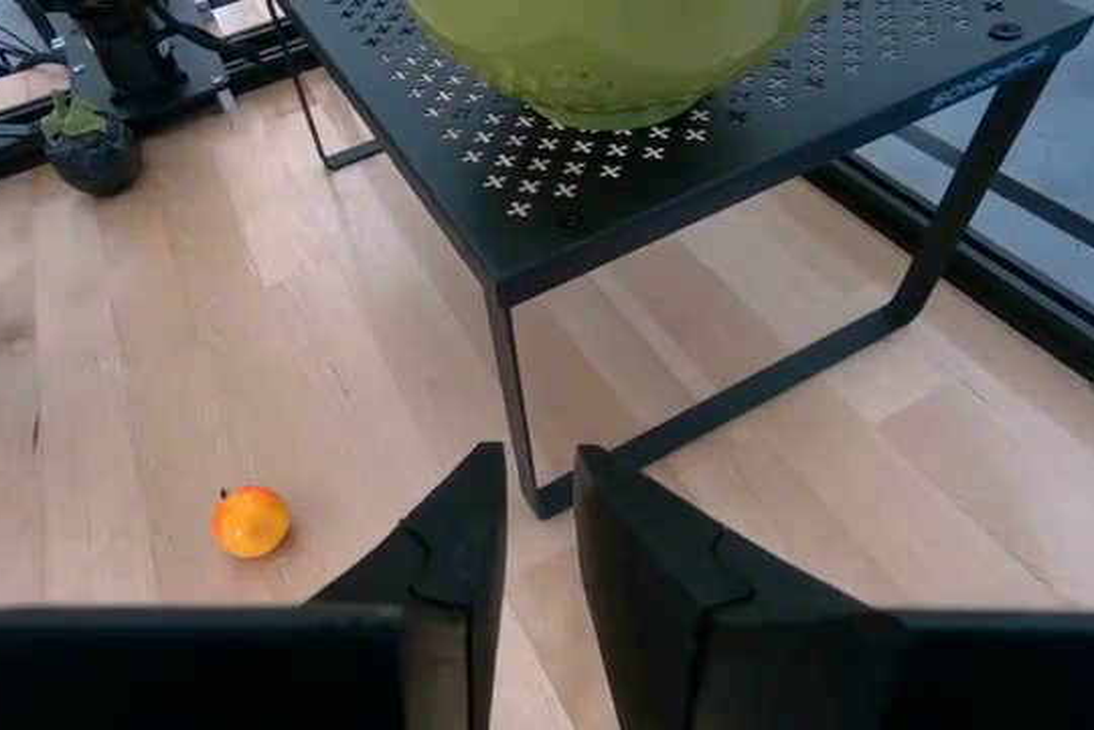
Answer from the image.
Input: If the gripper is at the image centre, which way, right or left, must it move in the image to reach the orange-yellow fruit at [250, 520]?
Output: Left.
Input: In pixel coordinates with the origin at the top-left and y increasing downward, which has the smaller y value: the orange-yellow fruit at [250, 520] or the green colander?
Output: The green colander.
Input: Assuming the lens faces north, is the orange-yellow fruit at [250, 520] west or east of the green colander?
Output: West.
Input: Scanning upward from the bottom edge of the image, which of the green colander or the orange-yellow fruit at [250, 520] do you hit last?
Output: The green colander.
